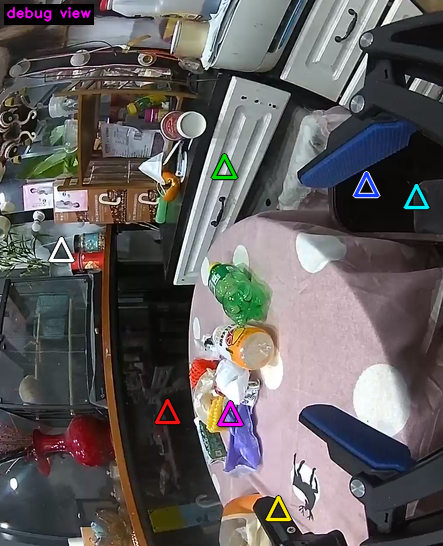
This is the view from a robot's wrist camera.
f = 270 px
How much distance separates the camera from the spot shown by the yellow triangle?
roughly 4.5 inches
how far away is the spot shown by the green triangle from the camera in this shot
roughly 26.0 inches
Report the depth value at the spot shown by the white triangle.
roughly 49.9 inches
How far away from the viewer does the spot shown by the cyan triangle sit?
roughly 19.8 inches
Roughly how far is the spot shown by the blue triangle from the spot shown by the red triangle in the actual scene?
roughly 72.7 inches
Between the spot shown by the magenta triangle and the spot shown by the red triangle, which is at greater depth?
the spot shown by the red triangle
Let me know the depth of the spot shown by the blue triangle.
roughly 19.1 inches
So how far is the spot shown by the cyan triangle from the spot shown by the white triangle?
roughly 60.6 inches
